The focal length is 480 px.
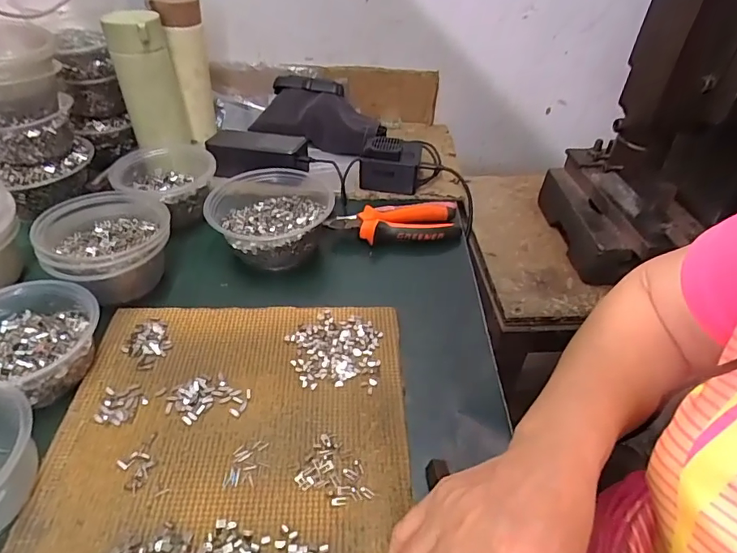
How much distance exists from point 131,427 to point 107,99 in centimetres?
45.8

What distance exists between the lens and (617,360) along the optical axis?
1.101 ft

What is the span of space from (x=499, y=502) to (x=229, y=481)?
0.628 feet

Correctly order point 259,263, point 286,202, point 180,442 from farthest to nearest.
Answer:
1. point 286,202
2. point 259,263
3. point 180,442

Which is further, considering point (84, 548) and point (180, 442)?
point (180, 442)

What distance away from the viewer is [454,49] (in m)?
0.696

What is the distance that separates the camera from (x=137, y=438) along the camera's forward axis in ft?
1.194

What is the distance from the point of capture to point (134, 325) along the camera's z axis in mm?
447

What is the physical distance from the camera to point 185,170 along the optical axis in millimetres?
616

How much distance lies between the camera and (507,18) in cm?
66.6

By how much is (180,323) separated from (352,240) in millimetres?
208

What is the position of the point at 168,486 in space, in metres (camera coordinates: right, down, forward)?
(-0.141, 0.148, 0.336)

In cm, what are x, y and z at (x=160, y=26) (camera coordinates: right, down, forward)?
(-24.1, -28.9, 55.3)

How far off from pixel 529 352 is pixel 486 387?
11.6 cm

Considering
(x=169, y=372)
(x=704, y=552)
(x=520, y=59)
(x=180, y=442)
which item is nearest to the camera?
(x=704, y=552)

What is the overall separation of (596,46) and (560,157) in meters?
0.179

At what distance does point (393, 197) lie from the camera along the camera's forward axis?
24.63 inches

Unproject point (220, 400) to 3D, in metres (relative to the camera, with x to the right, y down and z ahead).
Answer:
(-0.120, 0.100, 0.388)

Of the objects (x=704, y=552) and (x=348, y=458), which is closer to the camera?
(x=704, y=552)

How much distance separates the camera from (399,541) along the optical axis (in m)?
0.277

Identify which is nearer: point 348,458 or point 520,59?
point 348,458

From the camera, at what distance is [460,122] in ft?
2.780

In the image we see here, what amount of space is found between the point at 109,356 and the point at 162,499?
150 millimetres
